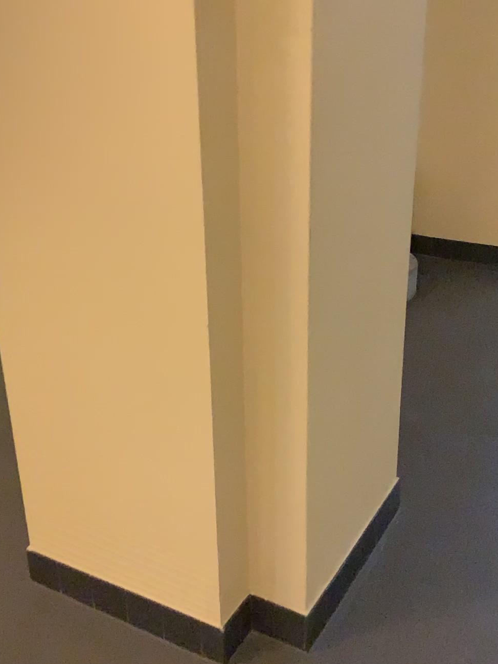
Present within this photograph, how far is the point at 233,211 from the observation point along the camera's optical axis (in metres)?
1.43

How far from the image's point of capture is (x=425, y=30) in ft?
11.5

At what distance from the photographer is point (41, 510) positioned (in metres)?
1.87

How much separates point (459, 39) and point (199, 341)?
2.59 meters

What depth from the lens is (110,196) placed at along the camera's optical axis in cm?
143

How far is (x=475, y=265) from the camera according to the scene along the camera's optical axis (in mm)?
3875

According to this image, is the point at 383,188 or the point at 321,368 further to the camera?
the point at 383,188

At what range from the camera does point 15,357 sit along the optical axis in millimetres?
1716

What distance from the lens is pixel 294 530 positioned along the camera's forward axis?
1.68 meters

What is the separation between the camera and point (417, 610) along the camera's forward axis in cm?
190

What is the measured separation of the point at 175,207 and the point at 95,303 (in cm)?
30

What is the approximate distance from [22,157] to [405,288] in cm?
111

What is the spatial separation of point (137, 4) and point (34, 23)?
22cm

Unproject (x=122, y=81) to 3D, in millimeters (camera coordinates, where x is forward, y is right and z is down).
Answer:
(1323, -209, -413)

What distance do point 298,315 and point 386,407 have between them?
1.96ft

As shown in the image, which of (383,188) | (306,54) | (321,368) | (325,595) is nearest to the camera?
(306,54)

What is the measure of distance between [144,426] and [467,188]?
2.65 metres

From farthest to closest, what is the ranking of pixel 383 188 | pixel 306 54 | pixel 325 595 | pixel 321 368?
pixel 325 595 > pixel 383 188 > pixel 321 368 > pixel 306 54

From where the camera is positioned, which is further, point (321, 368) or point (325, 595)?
point (325, 595)

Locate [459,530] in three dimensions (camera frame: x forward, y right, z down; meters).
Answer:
(2.15, 0.55, 0.51)

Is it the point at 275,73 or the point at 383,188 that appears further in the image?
the point at 383,188

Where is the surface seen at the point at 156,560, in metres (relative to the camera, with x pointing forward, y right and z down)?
(1.74, -0.20, 0.48)

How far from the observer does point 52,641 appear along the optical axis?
1.82m
